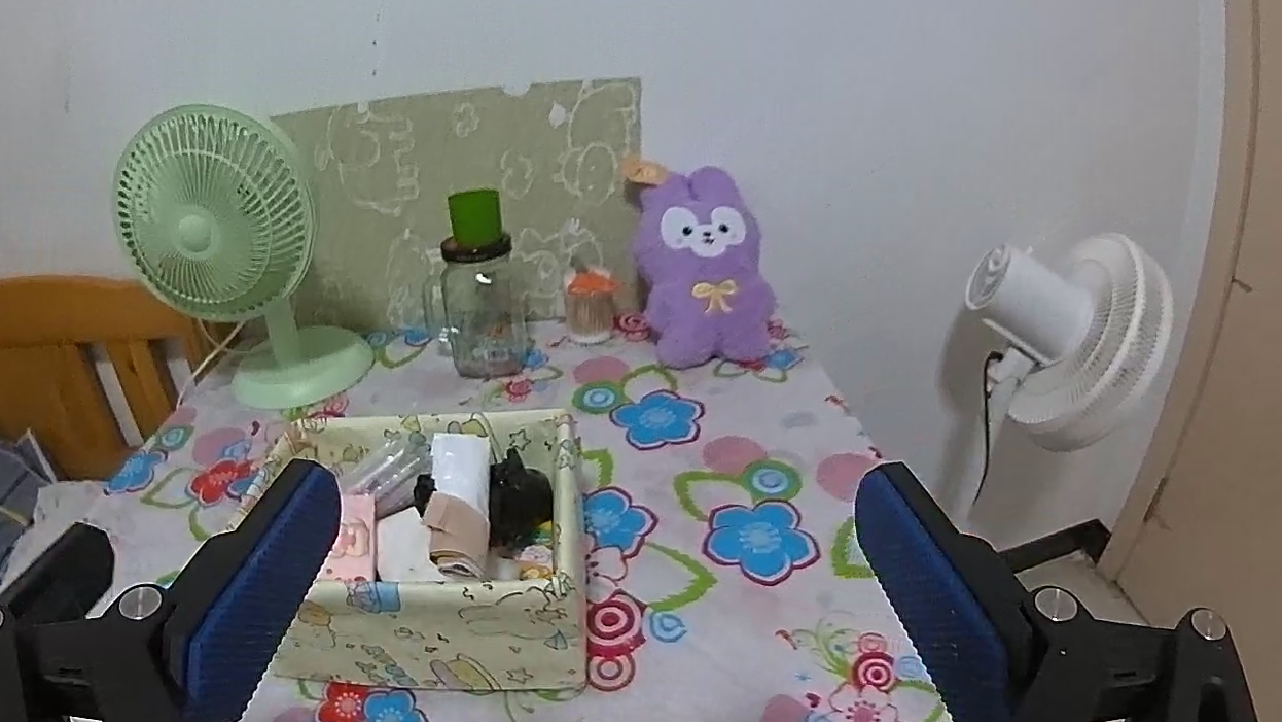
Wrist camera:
Moving the white roll over to the white floor fan requires a horizontal shift in the frame to the right.
The pale yellow fabric basket @ (436,631) is placed, relative to the purple plush bunny, to the left in this shot.
The pale yellow fabric basket @ (436,631) is the target; the vertical direction the white floor fan needs to travel in the image is down.
the depth move for the white floor fan to reach the pale yellow fabric basket @ (436,631), relative to the camera, is closer
Sliding the white roll over to the purple plush bunny would move it in the image in this vertical direction: up.
